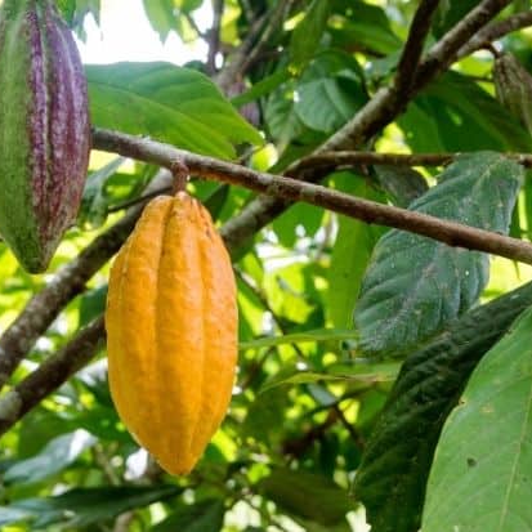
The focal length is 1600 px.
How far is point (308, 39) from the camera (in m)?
1.635
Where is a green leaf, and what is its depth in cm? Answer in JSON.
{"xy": [429, 263], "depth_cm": 118.3}
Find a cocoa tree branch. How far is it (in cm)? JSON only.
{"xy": [357, 208], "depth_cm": 103.3}
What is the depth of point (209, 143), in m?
1.173
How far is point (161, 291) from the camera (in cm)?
101.3
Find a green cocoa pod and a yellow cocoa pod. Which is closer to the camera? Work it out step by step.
Green cocoa pod: at (518, 93), depth ≈ 164.5 cm
Yellow cocoa pod: at (173, 331), depth ≈ 99.7 cm
Compare the depths: 99.7 < 164.5
Closer: yellow cocoa pod
